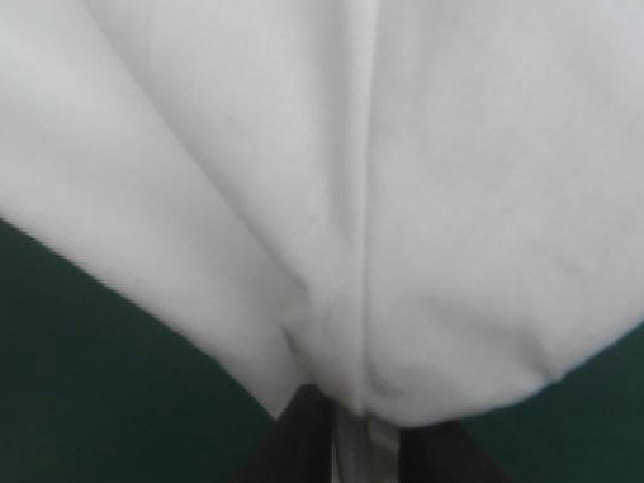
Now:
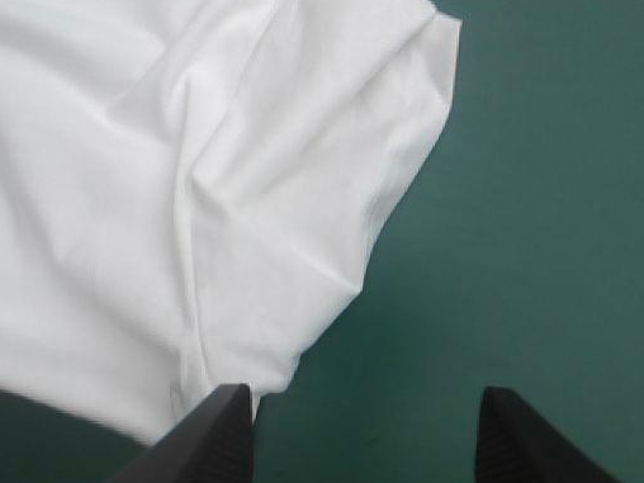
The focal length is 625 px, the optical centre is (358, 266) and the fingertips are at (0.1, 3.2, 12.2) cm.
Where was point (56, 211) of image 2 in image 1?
out of view
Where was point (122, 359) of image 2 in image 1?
[204, 224]
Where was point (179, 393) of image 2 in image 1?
[299, 355]
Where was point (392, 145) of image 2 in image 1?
out of view
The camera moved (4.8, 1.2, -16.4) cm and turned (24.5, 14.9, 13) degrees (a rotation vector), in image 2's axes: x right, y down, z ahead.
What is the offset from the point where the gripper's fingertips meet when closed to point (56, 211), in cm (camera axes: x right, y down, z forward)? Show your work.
Match in image 1: out of view, so can't triangulate
Estimated depth: about 27.4 cm
Right of the camera = (x - centre x) * depth / focal length = (56 - 358) * 27.4 / 625 = -13.2 cm
Down from the camera = (y - centre y) * depth / focal length = (211 - 266) * 27.4 / 625 = -2.4 cm
Offset = (right, down, depth) - fingertips = (-13.2, -2.4, 27.4) - (0.1, 3.2, 12.2) = (-13.3, -5.6, 15.2) cm
Would closing now pinch that exact spot? no
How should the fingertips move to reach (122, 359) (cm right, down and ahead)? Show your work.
Match in image 1: (204, 224)
Lens distortion: small
With the camera's turn undone = (204, 224) rotated by (-24.5, -14.9, -13) degrees = (19, 579)
Parallax in y = 579 - 359 = 220 px
Pixels from centre = 579 - 266 = 313 px
Depth = (focal length * move down - pixels from centre * move ahead) / parallax = (625 * 1.2 - 313 * (-16.4)) / 220 = (750 - (-5133.2)) / 220 = 5883.2 / 220 = 26.7 cm
Right of the camera = (x - centre x) * depth / focal length = (122 - 358) * 26.7 / 625 = -10.1 cm
Down from the camera = (y - centre y) * depth / focal length = (359 - 266) * 26.7 / 625 = 4.0 cm
Offset = (right, down, depth) - fingertips = (-10.1, 4.0, 26.7) - (0.1, 3.2, 12.2) = (-10.2, 0.8, 14.5) cm
Would closing now pinch that exact spot? no
